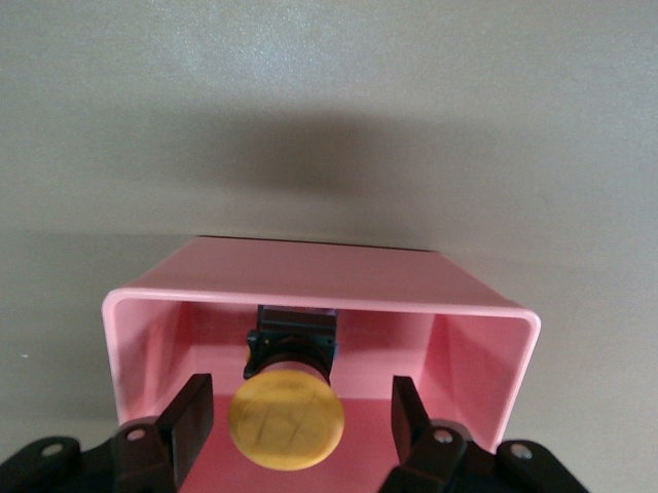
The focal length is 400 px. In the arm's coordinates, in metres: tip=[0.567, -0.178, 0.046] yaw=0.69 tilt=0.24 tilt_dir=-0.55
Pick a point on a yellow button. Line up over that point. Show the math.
Yellow button: pixel (286, 423)
Where the gripper would land: (305, 392)
Offset right in the picture ≈ -0.006 m
Offset up in the picture ≈ 0.016 m (measured in the arm's xy plane; from this camera angle, the point appears below the landing spot)
Picture right, in the arm's axes = (cos(yaw), sin(yaw)) = (cos(0.69), sin(0.69)) = (0.771, 0.637)
Picture up, in the arm's axes = (-sin(yaw), cos(yaw)) = (-0.637, 0.771)
Move = offset right × picture right + offset up × picture up = -0.006 × (0.771, 0.637) + 0.016 × (-0.637, 0.771) = (-0.015, 0.009) m
Goal = tip + move = (0.567, -0.178) + (-0.015, 0.009) = (0.552, -0.169) m
Distance to move = √((-0.015)² + 0.009²) = 0.017 m
Lined up before moving (within 0.02 m)? 0.017 < 0.02, so yes
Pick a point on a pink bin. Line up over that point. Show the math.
Pink bin: pixel (309, 298)
Where the gripper would land: (305, 392)
Offset right in the picture ≈ 0.003 m
Offset up in the picture ≈ 0.054 m
Picture right, in the arm's axes = (cos(yaw), sin(yaw)) = (cos(0.69), sin(0.69)) = (0.771, 0.637)
Picture up, in the arm's axes = (-sin(yaw), cos(yaw)) = (-0.637, 0.771)
Move = offset right × picture right + offset up × picture up = 0.003 × (0.771, 0.637) + 0.054 × (-0.637, 0.771) = (-0.032, 0.044) m
Goal = tip + move = (0.567, -0.178) + (-0.032, 0.044) = (0.535, -0.134) m
Distance to move = √((-0.032)² + 0.044²) = 0.054 m
Lined up before moving (within 0.02 m)? 0.054 ≥ 0.02, so no
